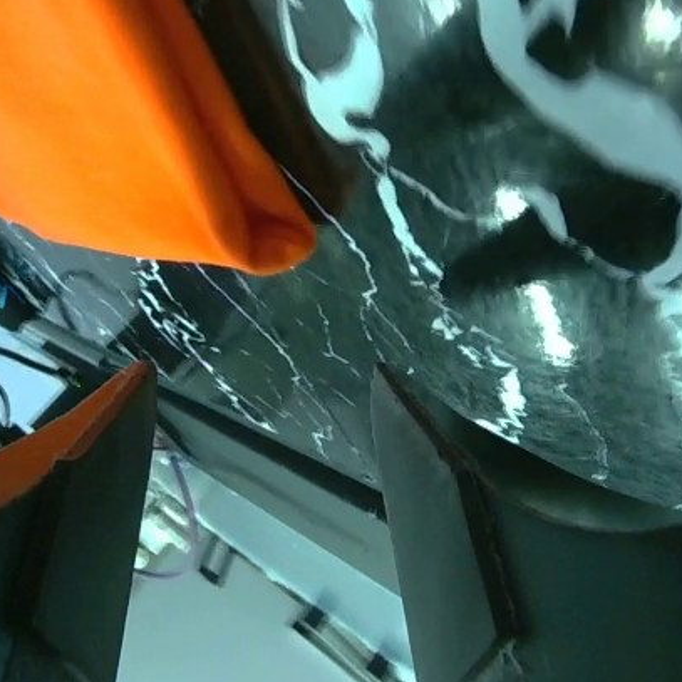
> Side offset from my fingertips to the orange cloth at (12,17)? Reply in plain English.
Maybe 5.1 cm to the left.
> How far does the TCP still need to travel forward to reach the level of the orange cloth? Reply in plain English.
Still 4.9 cm.
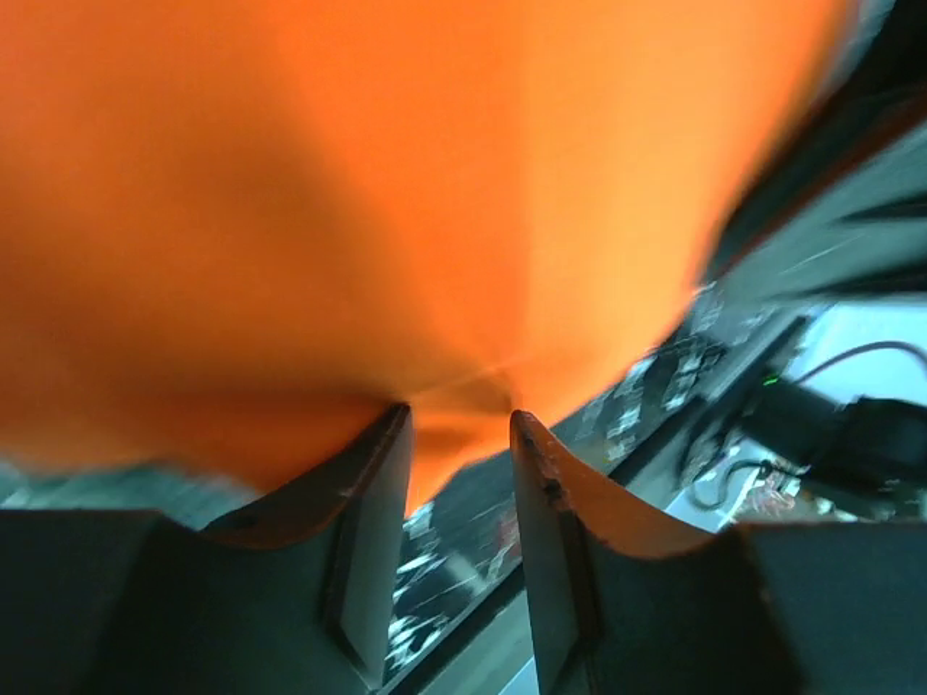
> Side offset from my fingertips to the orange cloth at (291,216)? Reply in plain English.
Maybe 2.9 cm to the left.
